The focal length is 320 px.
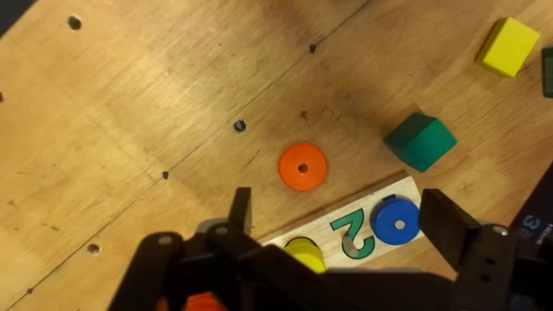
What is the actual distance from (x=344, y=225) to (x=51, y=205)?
233mm

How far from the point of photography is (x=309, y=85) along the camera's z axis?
0.234 m

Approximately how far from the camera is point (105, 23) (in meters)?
0.219

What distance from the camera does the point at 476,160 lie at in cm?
25.2

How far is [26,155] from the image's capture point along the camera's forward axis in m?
0.241

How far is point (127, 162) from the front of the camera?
0.245 metres

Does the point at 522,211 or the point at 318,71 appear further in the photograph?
the point at 522,211

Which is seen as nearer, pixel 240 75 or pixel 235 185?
pixel 240 75

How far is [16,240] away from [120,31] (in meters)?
0.191

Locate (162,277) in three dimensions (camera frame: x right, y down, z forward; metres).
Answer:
(-0.033, 0.034, 0.089)

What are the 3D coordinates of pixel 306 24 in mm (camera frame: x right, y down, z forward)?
(20, -93, 223)

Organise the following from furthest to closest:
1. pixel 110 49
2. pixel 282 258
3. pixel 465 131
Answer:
1. pixel 465 131
2. pixel 110 49
3. pixel 282 258

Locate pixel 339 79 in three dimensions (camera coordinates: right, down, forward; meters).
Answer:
(0.046, -0.057, 0.233)

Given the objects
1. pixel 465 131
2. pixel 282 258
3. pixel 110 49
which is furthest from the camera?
pixel 465 131

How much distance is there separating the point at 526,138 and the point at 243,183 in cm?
22.6

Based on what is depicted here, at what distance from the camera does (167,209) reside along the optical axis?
0.255m

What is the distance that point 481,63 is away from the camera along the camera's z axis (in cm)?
22.6

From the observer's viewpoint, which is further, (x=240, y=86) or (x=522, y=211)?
(x=522, y=211)

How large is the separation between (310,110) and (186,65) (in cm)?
9.6

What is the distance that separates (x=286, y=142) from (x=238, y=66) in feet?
0.219

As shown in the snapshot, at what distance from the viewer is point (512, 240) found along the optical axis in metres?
0.109

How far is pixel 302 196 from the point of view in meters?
0.256

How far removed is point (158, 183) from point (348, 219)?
15.2 centimetres
